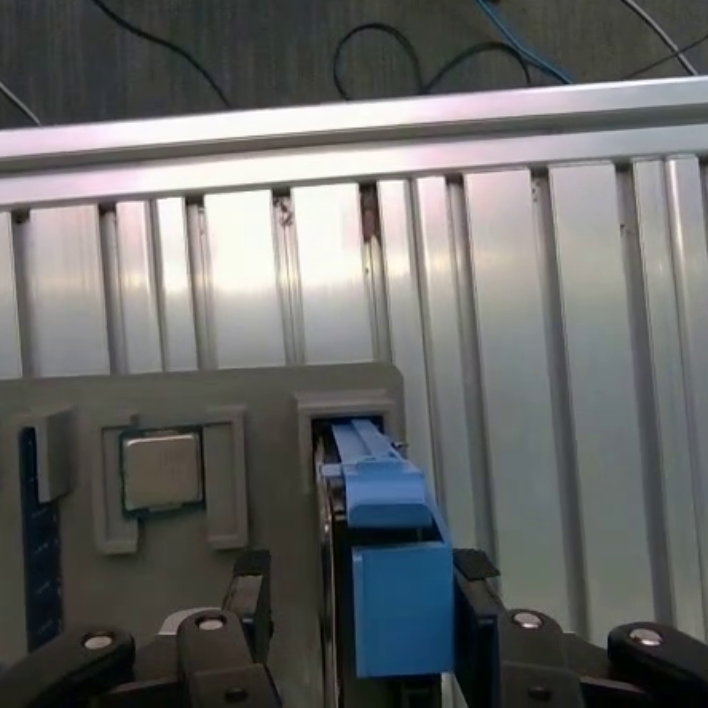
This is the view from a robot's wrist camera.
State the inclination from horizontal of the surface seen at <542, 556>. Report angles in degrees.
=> Approximately 0°
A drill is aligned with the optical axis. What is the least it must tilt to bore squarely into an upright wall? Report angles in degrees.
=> Approximately 85°
